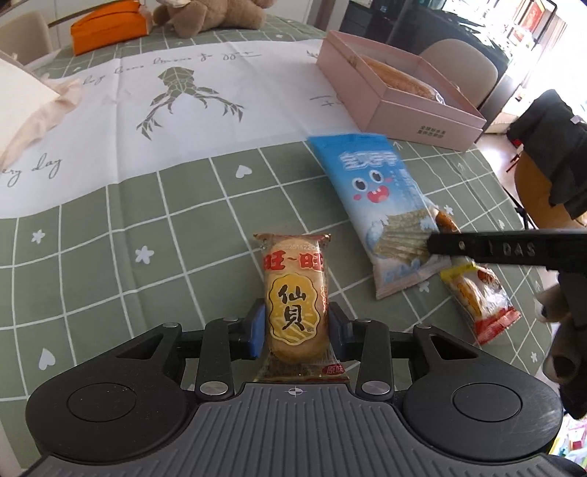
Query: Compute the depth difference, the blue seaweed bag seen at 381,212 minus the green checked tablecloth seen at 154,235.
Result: Measured from the camera, the blue seaweed bag seen at 381,212 sits behind the green checked tablecloth seen at 154,235 by 2.9 centimetres.
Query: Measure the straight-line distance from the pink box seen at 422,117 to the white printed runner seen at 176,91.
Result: From the pink box seen at 422,117 to the white printed runner seen at 176,91 it is 29.1 centimetres.
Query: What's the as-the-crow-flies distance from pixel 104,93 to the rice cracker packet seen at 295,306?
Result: Straight-line distance, pixel 104,93 to the rice cracker packet seen at 295,306: 34.3 centimetres.
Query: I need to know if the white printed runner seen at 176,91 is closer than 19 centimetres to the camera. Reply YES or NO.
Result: NO
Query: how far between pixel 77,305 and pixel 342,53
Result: The straight-line distance between pixel 77,305 and pixel 342,53 is 39.6 centimetres.
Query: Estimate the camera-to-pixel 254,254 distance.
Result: The estimated depth of pixel 254,254 from the camera is 18.7 centimetres.
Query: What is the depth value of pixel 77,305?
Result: Pixel 77,305 is at a depth of 13.6 centimetres.
